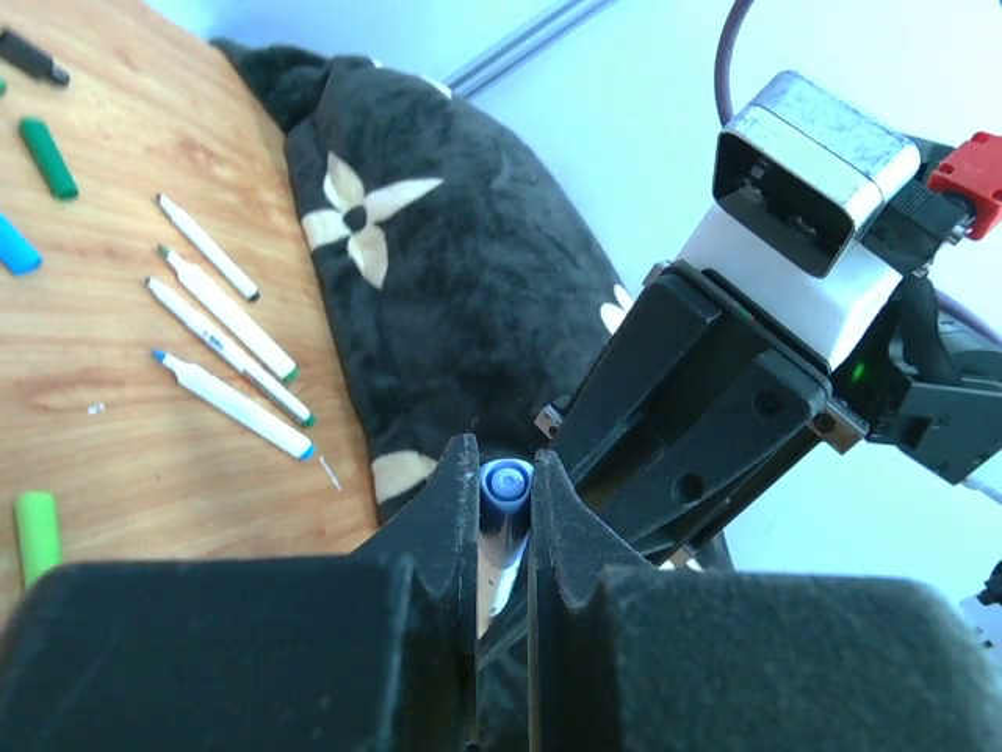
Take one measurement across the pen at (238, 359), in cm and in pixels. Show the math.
True size ≈ 12.8 cm
Endpoints: (146, 279), (313, 424)
Size in the image = √((313 − 146)² + (424 − 279)²) = 221 px
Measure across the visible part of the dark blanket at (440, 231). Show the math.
True size ≈ 24.3 cm
Endpoints: (316, 275), (560, 190)
Size in the image = √((560 − 316)² + (275 − 190)²) = 258 px
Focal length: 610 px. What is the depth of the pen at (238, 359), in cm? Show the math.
Depth = focal length × true size ÷ size in the image = 610 × 12.8 ÷ 221 = 35.3 cm
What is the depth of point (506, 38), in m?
0.793
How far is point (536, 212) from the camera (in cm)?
53.1
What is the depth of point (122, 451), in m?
0.275
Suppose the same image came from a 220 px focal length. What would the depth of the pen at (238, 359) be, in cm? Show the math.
Depth = focal length × true size ÷ size in the image = 220 × 12.8 ÷ 221 = 12.7 cm
